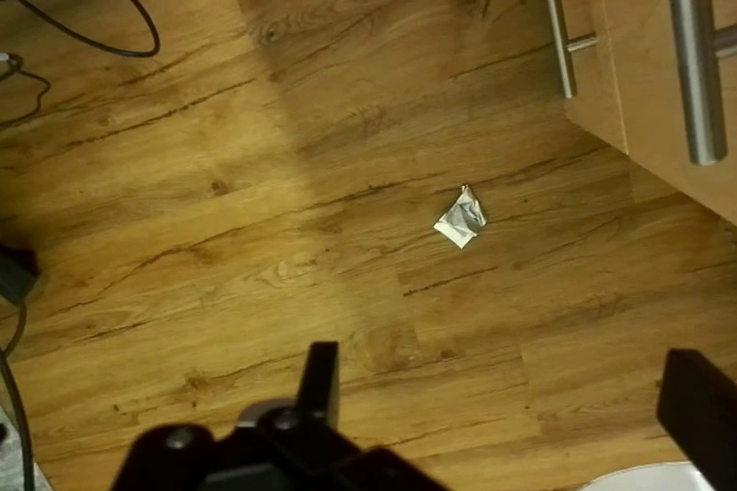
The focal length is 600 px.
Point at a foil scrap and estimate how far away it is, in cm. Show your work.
Position in the image: (463, 217)
Endpoints: (449, 240), (478, 200)
Apparent size = sqrt((478 - 449)^2 + (240 - 200)^2) = 49 px
True size ≈ 8.0 cm
Depth = focal length * true size / apparent size = 600 * 8.0 / 49 = 98.0 cm
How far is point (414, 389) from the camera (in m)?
1.103
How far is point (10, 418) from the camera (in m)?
1.160
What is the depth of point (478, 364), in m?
1.071
